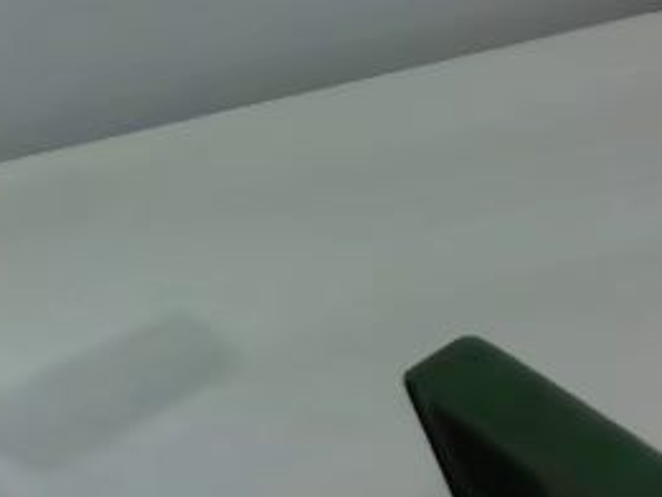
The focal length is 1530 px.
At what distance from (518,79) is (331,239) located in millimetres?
185

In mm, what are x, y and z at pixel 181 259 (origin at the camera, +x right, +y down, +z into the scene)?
(-56, 4, 573)

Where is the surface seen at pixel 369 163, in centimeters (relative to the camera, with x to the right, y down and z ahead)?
(1.6, -3.6, 64.7)

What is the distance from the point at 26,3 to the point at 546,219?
9.95 inches

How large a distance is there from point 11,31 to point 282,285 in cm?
20.8

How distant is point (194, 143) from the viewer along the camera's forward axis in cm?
68.6

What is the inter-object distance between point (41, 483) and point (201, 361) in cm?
7.9

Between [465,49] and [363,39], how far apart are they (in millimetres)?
58

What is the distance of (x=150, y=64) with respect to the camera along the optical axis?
708 mm

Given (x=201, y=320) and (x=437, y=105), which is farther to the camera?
(x=437, y=105)

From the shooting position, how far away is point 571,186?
1.992 feet

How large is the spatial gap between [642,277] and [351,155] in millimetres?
164

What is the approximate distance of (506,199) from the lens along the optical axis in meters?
0.600

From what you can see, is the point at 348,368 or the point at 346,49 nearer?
the point at 348,368

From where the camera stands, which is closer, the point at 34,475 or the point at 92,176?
the point at 34,475

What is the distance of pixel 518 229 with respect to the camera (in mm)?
574

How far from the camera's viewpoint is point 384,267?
1.817 feet

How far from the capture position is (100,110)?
70.7cm

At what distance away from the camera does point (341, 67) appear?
29.60 inches

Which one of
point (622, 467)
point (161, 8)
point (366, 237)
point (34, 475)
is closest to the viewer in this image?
point (622, 467)

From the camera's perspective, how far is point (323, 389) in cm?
47.8

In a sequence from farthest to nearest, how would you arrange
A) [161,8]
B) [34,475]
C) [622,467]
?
[161,8] → [34,475] → [622,467]

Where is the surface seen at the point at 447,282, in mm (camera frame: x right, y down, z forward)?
(41, 12, 539)
